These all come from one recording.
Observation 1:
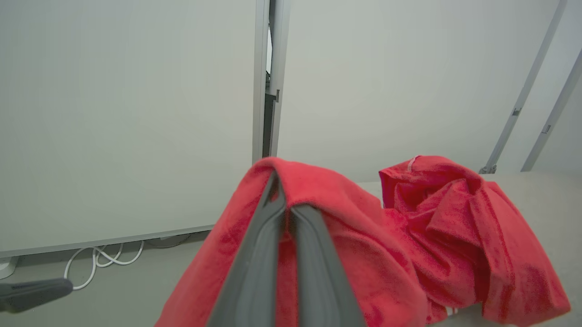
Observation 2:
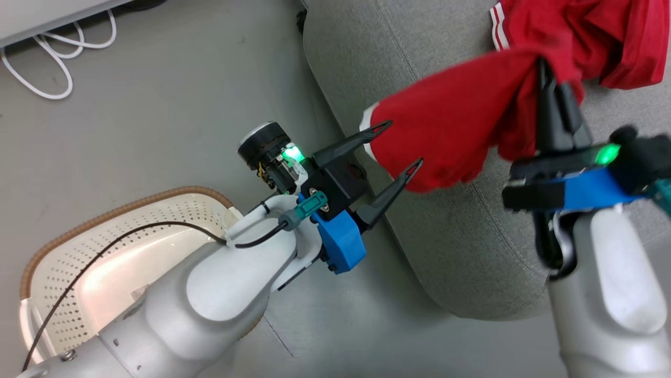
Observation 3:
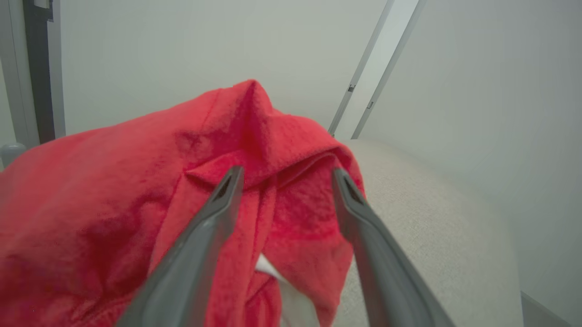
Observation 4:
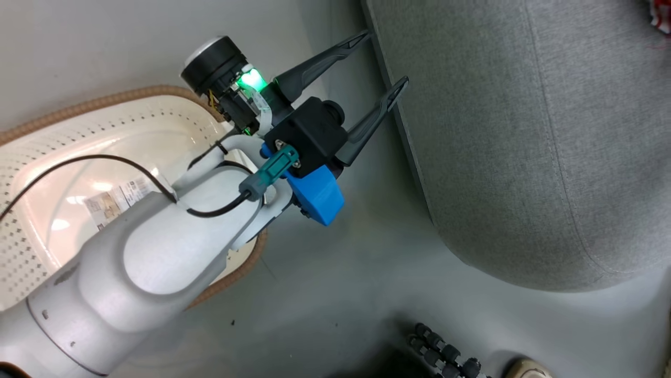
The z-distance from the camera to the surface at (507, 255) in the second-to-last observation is 404 mm.
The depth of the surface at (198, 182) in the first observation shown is 629 mm.
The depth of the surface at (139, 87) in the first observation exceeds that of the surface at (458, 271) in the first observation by 300 mm.
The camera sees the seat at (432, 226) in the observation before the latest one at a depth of 376 mm.
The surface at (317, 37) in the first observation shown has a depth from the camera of 564 mm.
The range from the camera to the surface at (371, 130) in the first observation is 750 mm.
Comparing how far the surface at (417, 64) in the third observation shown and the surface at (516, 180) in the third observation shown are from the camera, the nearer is the surface at (516, 180) in the third observation shown.
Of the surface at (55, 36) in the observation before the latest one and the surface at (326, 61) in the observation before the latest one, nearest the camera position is the surface at (55, 36) in the observation before the latest one.
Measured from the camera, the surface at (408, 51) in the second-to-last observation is 776 mm away.
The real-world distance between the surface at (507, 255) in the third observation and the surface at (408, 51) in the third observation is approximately 687 mm.
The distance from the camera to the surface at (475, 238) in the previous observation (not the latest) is 403 mm.
